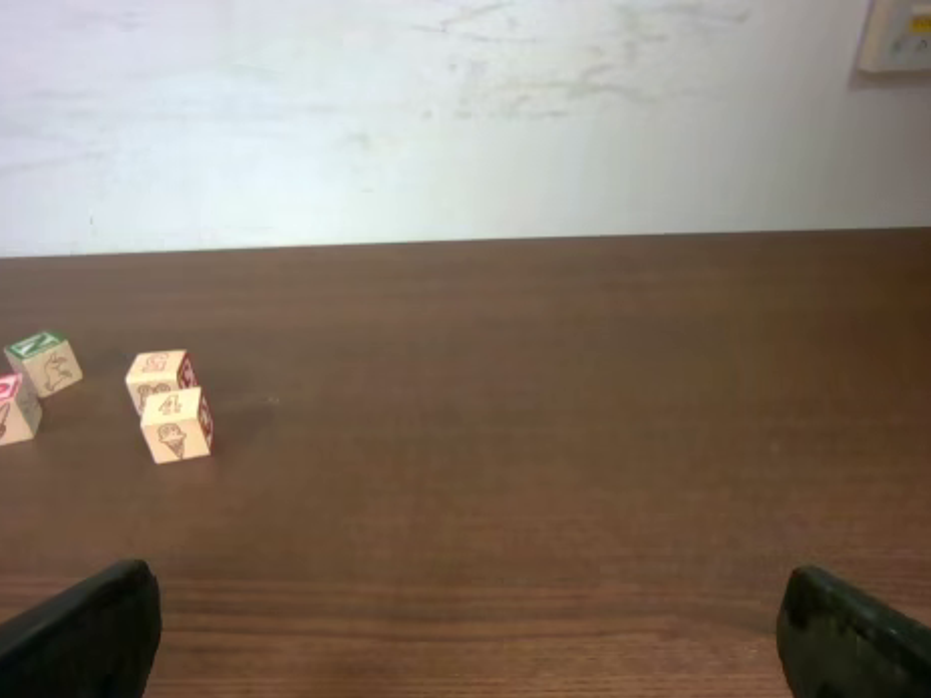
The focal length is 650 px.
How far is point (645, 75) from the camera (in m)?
0.544
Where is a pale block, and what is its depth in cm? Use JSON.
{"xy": [1, 410], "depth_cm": 37.9}
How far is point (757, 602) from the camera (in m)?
0.283
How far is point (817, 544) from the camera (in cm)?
30.9
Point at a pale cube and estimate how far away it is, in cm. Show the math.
Position in the image: (175, 418)
Endpoints: (171, 391), (182, 458)
Size in the image = sqrt((182 - 171)^2 + (458 - 391)^2) = 68 px
True size: about 3.9 cm
Depth = focal length * true size / size in the image = 650 * 3.9 / 68 = 37.3 cm
